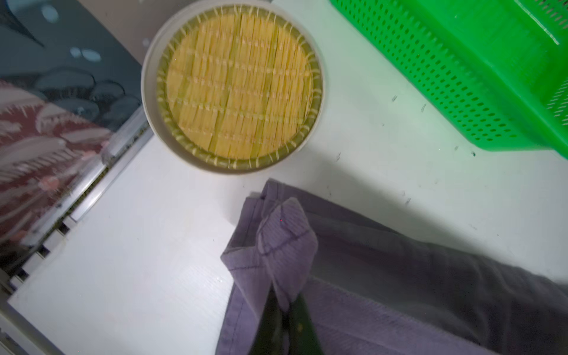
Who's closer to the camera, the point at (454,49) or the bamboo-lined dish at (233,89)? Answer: the point at (454,49)
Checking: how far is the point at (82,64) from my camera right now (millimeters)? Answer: around 198 mm
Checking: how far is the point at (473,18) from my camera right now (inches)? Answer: around 10.8 in
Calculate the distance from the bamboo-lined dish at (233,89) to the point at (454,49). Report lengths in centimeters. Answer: around 21.5 cm
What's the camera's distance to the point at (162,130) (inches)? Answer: around 8.1 in
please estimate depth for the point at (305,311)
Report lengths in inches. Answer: around 2.9 in
